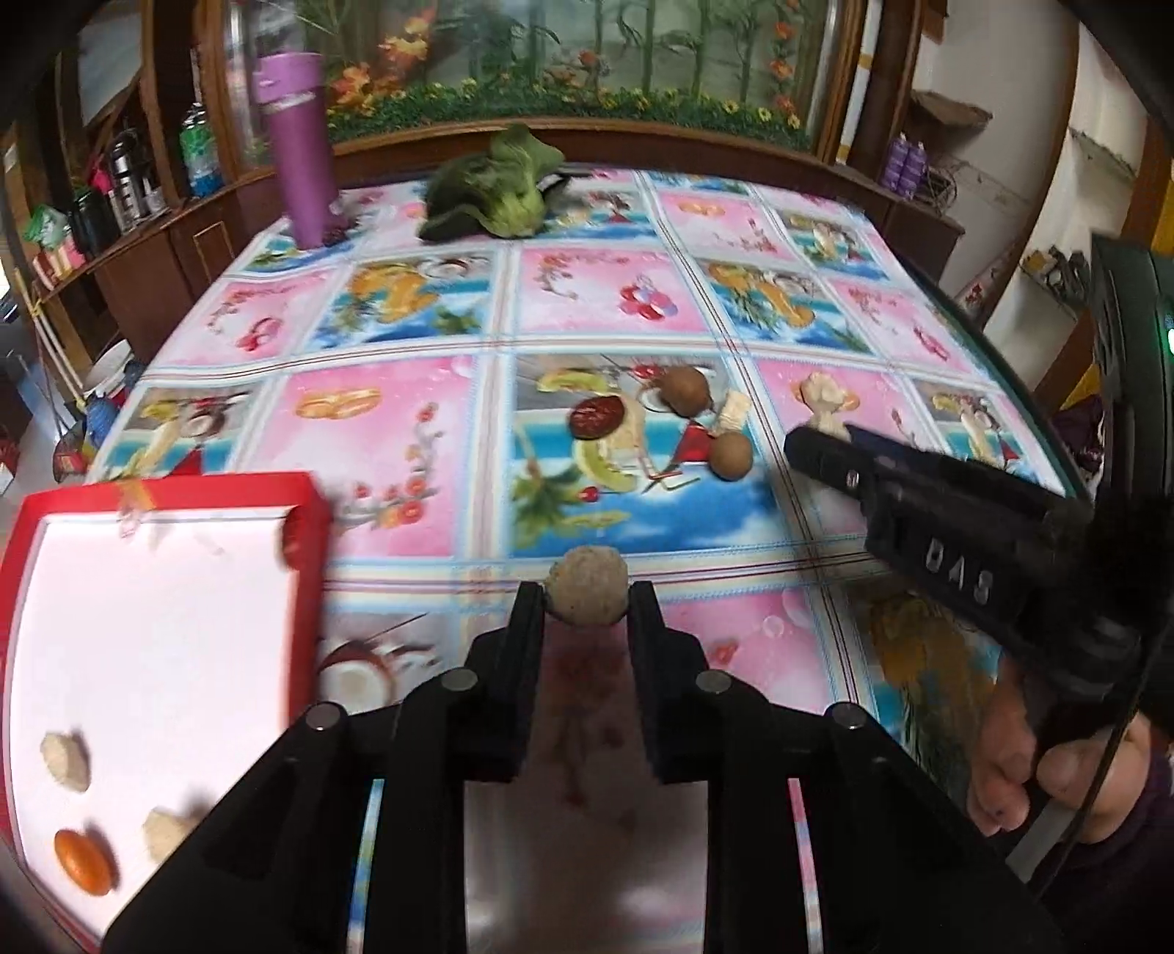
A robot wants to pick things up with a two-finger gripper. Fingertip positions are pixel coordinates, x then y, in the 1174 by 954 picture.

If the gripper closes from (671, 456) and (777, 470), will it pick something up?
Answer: Yes

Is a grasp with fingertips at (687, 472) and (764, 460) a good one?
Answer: Yes

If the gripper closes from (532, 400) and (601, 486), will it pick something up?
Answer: No

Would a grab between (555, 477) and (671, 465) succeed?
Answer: No

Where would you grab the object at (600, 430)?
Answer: [[572, 399], [623, 446]]

